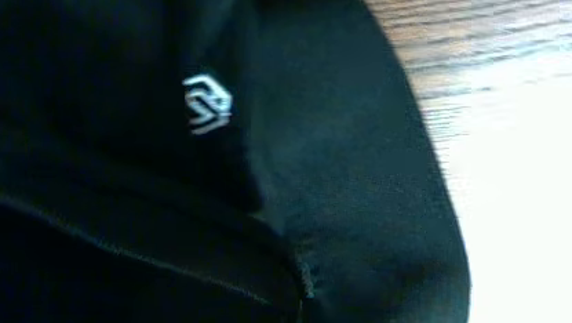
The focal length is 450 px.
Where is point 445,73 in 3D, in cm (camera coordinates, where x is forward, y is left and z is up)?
(15.3, -5.5, 3.0)

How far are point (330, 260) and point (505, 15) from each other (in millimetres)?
106

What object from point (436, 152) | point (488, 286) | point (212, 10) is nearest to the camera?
point (212, 10)

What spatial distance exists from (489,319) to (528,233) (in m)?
0.049

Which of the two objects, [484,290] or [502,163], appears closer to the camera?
[502,163]

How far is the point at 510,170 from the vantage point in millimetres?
167

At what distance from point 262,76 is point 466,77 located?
0.070 m

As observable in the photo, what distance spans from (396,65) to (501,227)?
0.082m

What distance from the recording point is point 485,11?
0.465 feet

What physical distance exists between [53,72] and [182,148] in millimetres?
52

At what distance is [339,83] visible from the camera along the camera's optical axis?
15.1 centimetres

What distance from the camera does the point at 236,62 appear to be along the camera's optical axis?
15.0cm

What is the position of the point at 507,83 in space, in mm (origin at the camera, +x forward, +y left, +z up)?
(152, -76, 27)

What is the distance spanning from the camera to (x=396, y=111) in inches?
6.11

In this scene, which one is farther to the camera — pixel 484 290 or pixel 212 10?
pixel 484 290

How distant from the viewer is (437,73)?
153mm

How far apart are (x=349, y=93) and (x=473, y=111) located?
46 millimetres

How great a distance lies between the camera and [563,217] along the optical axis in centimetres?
17.3

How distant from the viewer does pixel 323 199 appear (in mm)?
168

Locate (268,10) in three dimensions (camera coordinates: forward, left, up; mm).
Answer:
(146, 6, 50)

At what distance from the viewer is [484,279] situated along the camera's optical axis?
7.56 inches

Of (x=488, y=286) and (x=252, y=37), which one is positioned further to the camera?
(x=488, y=286)

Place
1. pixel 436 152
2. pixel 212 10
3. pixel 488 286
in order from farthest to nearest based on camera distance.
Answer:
pixel 488 286, pixel 436 152, pixel 212 10
